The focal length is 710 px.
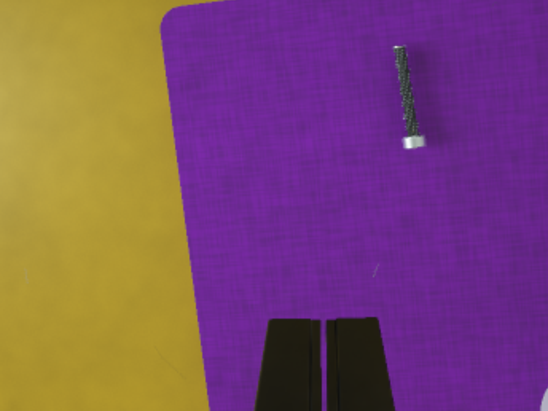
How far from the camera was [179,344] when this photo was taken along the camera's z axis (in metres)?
0.322

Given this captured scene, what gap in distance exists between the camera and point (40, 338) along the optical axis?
335 mm

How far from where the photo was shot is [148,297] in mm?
321

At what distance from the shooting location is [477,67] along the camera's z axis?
0.272 m

